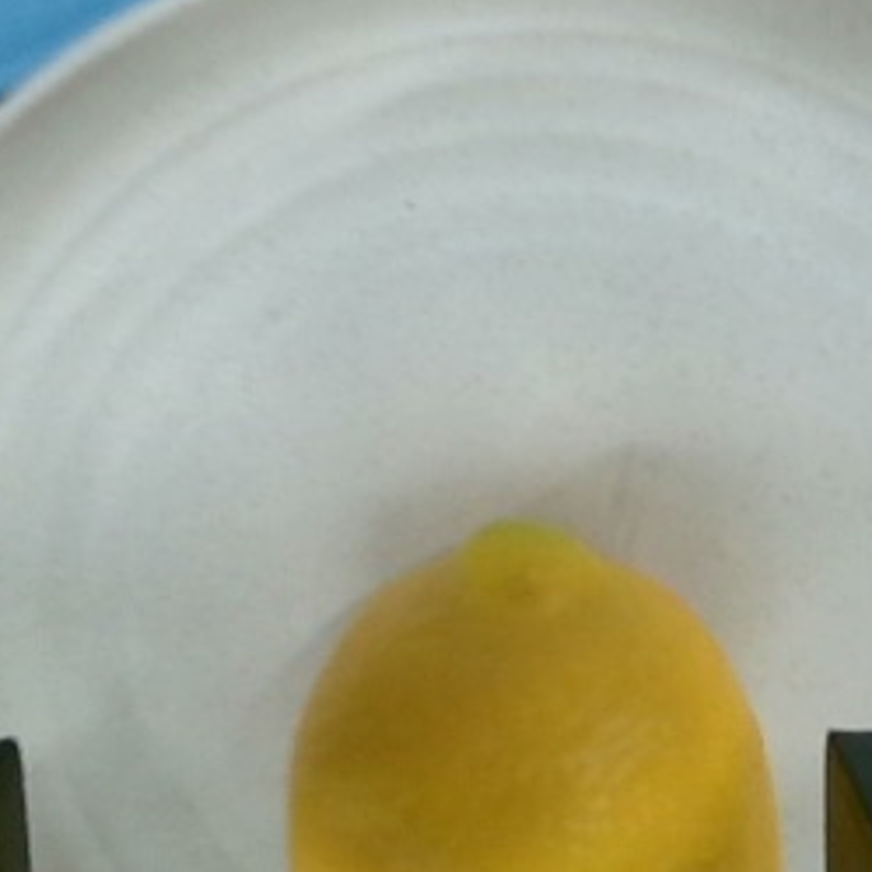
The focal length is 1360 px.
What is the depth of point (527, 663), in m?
0.16
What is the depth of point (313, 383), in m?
0.20
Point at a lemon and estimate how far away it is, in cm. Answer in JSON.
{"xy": [544, 852], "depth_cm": 14.6}
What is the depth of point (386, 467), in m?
0.20
